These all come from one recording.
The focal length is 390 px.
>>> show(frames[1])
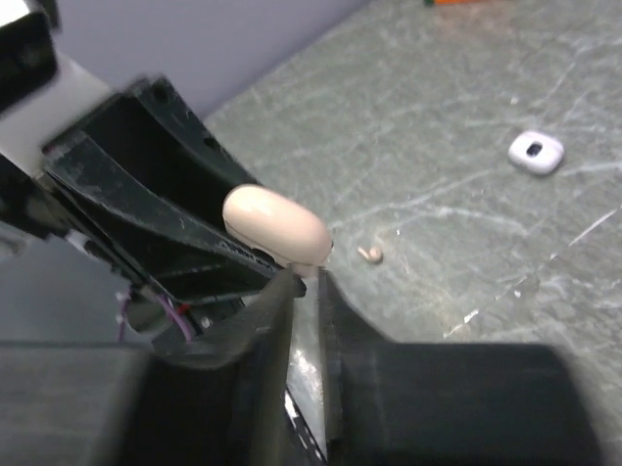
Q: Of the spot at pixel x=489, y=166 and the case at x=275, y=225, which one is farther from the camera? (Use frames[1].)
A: the spot at pixel x=489, y=166
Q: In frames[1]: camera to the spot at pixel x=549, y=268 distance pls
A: 389 mm
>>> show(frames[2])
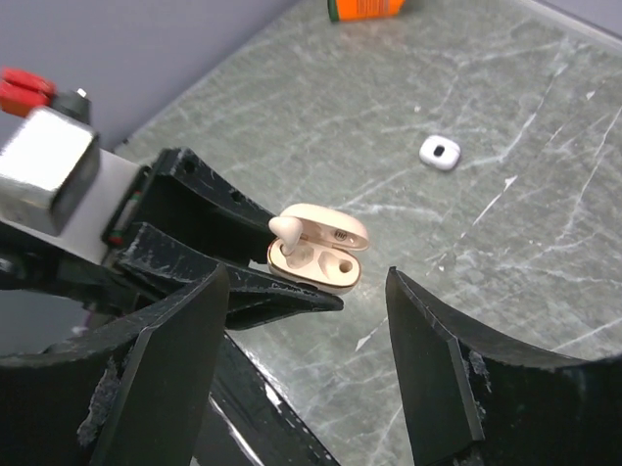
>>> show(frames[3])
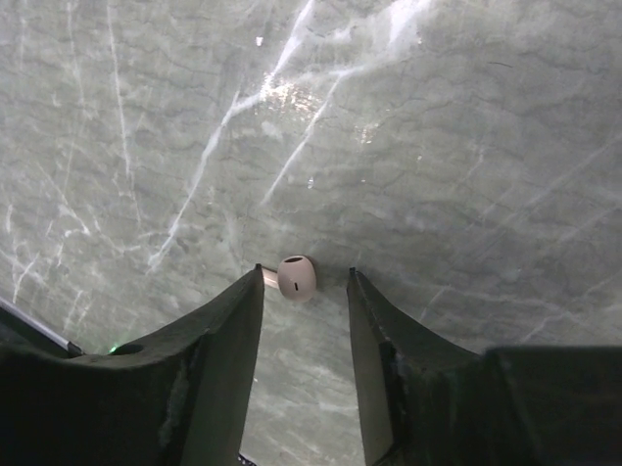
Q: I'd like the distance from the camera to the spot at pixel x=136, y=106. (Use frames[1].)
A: 187 mm
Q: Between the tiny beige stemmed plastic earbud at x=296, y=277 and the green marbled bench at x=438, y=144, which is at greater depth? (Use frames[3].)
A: the tiny beige stemmed plastic earbud
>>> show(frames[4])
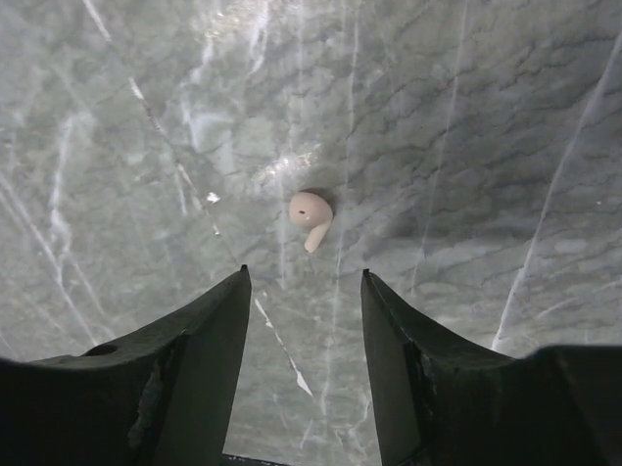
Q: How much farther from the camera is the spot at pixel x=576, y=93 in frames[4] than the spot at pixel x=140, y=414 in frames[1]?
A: 81 mm
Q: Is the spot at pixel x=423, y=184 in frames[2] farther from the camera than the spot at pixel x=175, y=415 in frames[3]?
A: yep
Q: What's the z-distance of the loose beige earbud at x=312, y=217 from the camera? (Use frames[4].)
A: 163 mm
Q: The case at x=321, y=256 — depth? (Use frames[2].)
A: 219 mm
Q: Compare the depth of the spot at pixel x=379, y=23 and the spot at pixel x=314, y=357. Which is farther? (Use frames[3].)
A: the spot at pixel x=314, y=357
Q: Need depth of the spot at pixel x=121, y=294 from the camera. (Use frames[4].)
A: 263 mm
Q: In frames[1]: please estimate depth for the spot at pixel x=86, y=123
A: 176 mm
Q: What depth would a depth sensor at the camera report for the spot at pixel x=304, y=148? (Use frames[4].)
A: 155 mm
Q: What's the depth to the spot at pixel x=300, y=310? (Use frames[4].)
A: 211 mm
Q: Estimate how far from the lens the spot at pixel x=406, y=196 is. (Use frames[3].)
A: 128 mm
